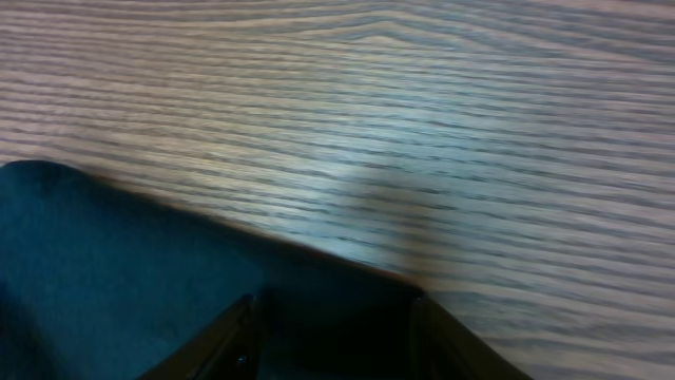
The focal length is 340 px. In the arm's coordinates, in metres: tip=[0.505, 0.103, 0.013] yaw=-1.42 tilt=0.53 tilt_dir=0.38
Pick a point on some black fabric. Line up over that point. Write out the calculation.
Black fabric: at (124, 270)
Where the gripper would land: (339, 302)
Offset right in the image ~ -0.077 m
Offset up in the image ~ 0.008 m
Image right, in the arm's axes = (cos(yaw), sin(yaw)) = (cos(-1.42), sin(-1.42)) = (0.150, -0.989)
Image up, in the arm's axes = (-sin(yaw), cos(yaw)) = (0.989, 0.150)
Move = offset right * image right + offset up * image up = -0.077 * (0.150, -0.989) + 0.008 * (0.989, 0.150) = (-0.004, 0.077) m
Goal = tip + move = (0.505, 0.103) + (-0.004, 0.077) = (0.501, 0.180) m
Distance to move = sqrt((-0.004)**2 + 0.077**2) = 0.077 m
Lined up before the move (within 0.02 m)? 0.077 >= 0.02, so no
